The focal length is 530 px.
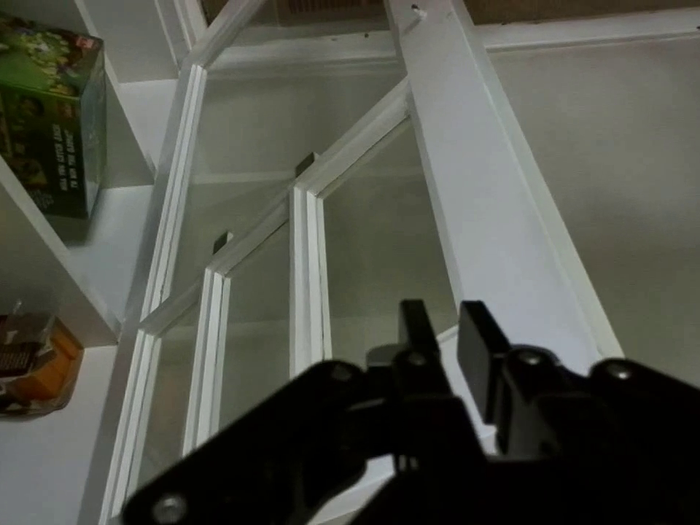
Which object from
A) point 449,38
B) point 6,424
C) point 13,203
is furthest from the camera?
point 6,424

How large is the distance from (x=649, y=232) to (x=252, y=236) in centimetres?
56.1

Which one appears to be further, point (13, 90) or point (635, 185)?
point (635, 185)

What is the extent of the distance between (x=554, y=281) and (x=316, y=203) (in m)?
0.250

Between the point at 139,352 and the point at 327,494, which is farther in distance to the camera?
the point at 139,352

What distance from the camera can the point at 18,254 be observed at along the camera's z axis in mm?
502

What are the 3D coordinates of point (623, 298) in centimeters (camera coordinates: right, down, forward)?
(34.4, 4.6, 67.5)

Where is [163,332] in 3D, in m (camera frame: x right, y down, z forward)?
(-0.220, 0.082, 0.630)

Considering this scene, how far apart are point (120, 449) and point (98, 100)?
1.328 ft

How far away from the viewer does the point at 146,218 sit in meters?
0.758

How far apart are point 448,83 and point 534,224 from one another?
137 mm

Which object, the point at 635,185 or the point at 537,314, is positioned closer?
the point at 537,314

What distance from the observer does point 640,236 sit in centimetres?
73.6

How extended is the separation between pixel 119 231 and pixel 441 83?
56.9cm

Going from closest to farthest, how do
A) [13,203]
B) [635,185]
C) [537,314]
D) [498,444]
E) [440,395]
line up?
[440,395] < [498,444] < [537,314] < [13,203] < [635,185]

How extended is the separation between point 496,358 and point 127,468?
1.644 feet

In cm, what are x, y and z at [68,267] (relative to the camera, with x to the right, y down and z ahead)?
(-27.9, 0.5, 53.1)

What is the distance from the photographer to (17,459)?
571 mm

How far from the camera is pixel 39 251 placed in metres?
0.503

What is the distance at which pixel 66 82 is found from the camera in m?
0.566

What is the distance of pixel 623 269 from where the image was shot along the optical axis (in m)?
0.703

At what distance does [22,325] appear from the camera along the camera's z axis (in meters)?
0.553

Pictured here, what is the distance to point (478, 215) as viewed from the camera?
0.274 metres
